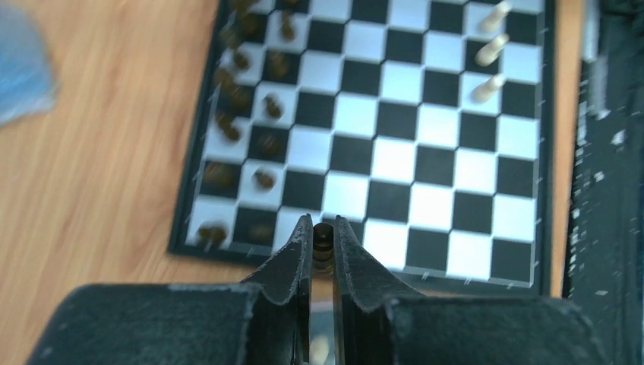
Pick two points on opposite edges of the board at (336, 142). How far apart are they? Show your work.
Physical size ~ 31.3 cm
Edge pixels: (191, 140), (551, 147)
Size in pixels = sqrt((551 - 191)**2 + (147 - 140)**2) = 360 px
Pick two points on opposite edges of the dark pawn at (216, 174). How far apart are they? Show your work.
Physical size ~ 2.5 cm
Edge pixels: (203, 171), (232, 178)
Size in pixels = sqrt((232 - 203)**2 + (178 - 171)**2) = 30 px
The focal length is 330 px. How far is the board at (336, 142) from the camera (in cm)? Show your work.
Depth = focal length * physical size / size in pixels = 330 * 31.3 / 360 = 28.7 cm
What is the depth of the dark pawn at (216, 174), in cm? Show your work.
Depth = focal length * physical size / size in pixels = 330 * 2.5 / 30 = 27.5 cm
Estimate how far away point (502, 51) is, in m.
0.298
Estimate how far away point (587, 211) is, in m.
0.298
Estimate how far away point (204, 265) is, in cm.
28.6
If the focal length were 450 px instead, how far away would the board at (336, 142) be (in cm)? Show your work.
Depth = focal length * physical size / size in pixels = 450 * 31.3 / 360 = 39.1 cm
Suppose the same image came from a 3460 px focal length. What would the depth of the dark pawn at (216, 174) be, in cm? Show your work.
Depth = focal length * physical size / size in pixels = 3460 * 2.5 / 30 = 288.3 cm
